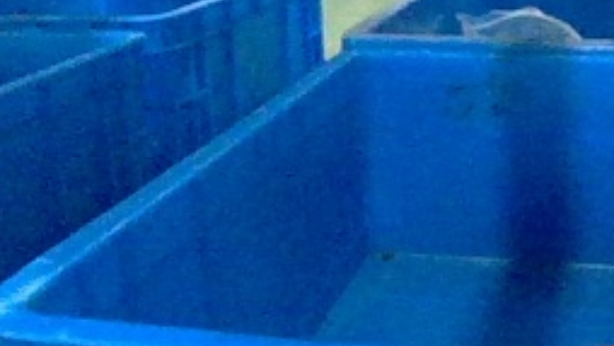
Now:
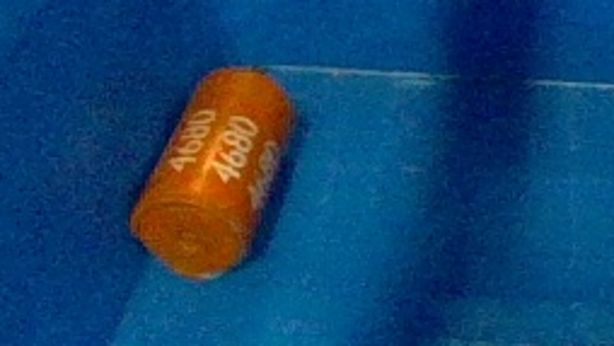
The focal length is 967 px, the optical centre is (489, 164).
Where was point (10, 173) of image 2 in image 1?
[272, 224]
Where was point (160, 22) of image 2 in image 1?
[339, 197]
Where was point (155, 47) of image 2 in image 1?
[335, 209]
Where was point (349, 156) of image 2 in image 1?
[444, 295]
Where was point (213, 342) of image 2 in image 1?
out of view
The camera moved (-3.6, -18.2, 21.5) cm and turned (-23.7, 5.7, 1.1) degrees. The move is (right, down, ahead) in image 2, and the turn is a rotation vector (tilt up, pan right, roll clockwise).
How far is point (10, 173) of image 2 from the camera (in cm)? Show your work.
Match in image 1: (272, 224)
Lens distortion: small
With the camera's turn undone = (272, 224) rotated by (23.7, -5.7, -1.1) degrees = (147, -190)
Shift in y = -190 - 173 = -363 px
Pixels from centre = -190 - 164 = -354 px
Depth = (focal length · move down - pixels from centre · move ahead) / shift = (967 · (-18.2) - (-354) · 21.5) / (-363) = (-17599.4 - (-7611)) / (-363) = -9988.4 / (-363) = 27.5 cm
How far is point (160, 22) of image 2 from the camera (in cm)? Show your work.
Match in image 1: (339, 197)
Lens distortion: small
With the camera's turn undone = (339, 197) rotated by (23.7, -5.7, -1.1) degrees = (218, -222)
Shift in y = -222 - 22 = -244 px
Pixels from centre = -222 - 164 = -386 px
Depth = (focal length · move down - pixels from centre · move ahead) / shift = (967 · (-18.2) - (-386) · 21.5) / (-244) = (-17599.4 - (-8299)) / (-244) = -9300.4 / (-244) = 38.1 cm
